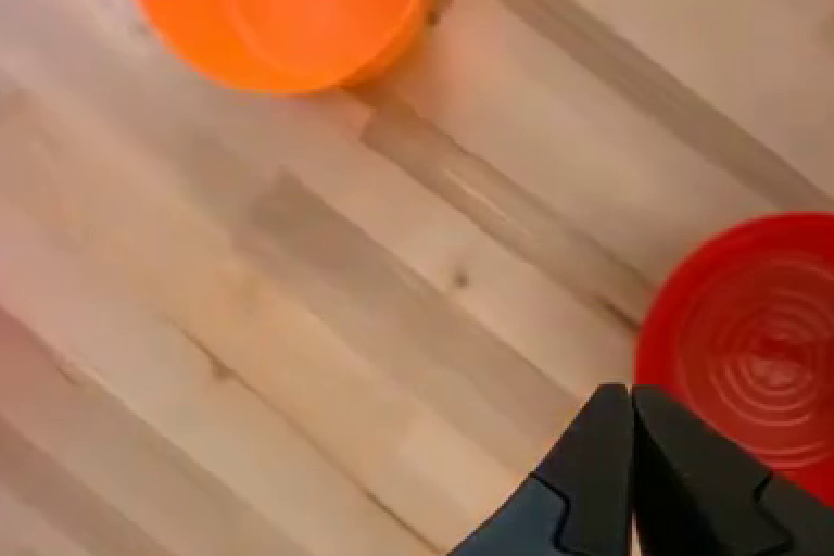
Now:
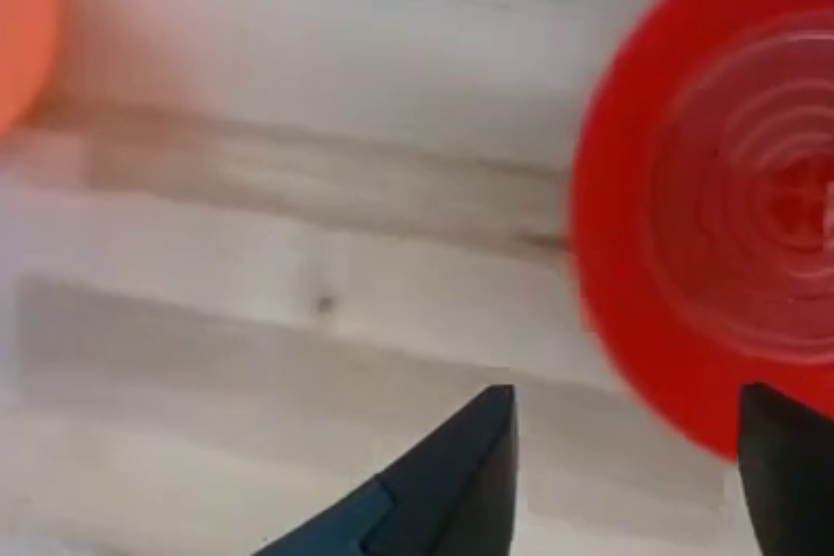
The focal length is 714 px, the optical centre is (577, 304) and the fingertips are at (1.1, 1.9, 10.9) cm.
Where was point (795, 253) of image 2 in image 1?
[756, 389]
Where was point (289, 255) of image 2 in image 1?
[455, 240]
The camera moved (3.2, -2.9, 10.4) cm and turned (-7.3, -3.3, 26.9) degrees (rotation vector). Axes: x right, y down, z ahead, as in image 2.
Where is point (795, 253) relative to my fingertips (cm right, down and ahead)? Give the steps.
Match in image 1: (756, 389)
Lens distortion: small
Without the rotation = (756, 389) rotated by (7.3, 3.3, -26.9) degrees = (798, 200)
Parallax in y = 200 - 253 = -53 px
Pixels from centre = 200 - 304 = -104 px
Depth = (focal length · move down - pixels from centre · move ahead) / parallax = (714 · (-2.9) - (-104) · 10.4) / (-53) = (-2070.6 - (-1081.6)) / (-53) = -989 / (-53) = 18.7 cm
Right of the camera = (x - centre x) · depth / focal length = (795 - 577) · 18.7 / 714 = 5.7 cm
Down from the camera = (y - centre y) · depth / focal length = (253 - 304) · 18.7 / 714 = -1.3 cm
Offset = (right, down, depth) - fingertips = (5.7, -1.3, 18.7) - (1.1, 1.9, 10.9) = (4.6, -3.2, 7.8) cm
Would closing now pinch that exact spot? no
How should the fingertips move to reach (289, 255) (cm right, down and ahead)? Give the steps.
Match in image 1: (455, 240)
Lens distortion: small
Without the rotation = (455, 240) rotated by (7.3, 3.3, -26.9) degrees = (457, 205)
Parallax in x = 457 - 289 = 168 px
Pixels from centre = 457 - 577 = -120 px
Depth = (focal length · move right - pixels from centre · move ahead) / parallax = (714 · 3.2 - (-120) · 10.4) / 168 = (2284.8 - (-1248)) / 168 = 3532.8 / 168 = 21.0 cm
Right of the camera = (x - centre x) · depth / focal length = (289 - 577) · 21.0 / 714 = -8.5 cm
Down from the camera = (y - centre y) · depth / focal length = (255 - 304) · 21.0 / 714 = -1.4 cm
Offset = (right, down, depth) - fingertips = (-8.5, -1.4, 21.0) - (1.1, 1.9, 10.9) = (-9.6, -3.3, 10.1) cm
Would closing now pinch that exact spot? no
